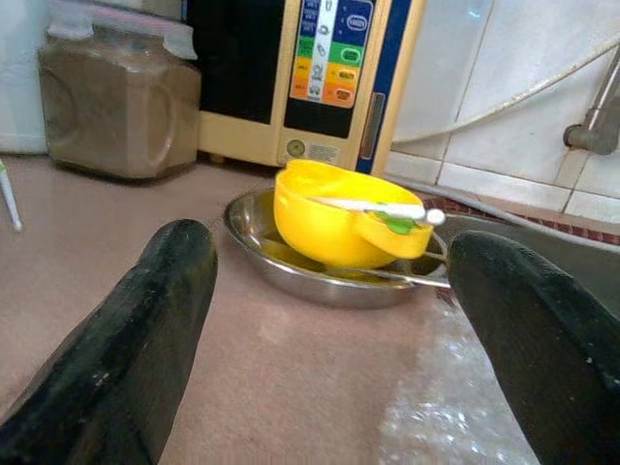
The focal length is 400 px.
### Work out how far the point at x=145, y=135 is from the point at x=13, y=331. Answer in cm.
20.5

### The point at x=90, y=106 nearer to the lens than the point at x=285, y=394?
No.

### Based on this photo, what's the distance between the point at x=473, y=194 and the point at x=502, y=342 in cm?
52.7

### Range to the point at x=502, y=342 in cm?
8.1

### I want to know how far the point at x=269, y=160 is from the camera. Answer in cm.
42.6

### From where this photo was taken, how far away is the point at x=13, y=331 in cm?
17.6

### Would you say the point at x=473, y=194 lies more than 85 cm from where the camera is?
No.

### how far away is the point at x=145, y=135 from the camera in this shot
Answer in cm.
33.6

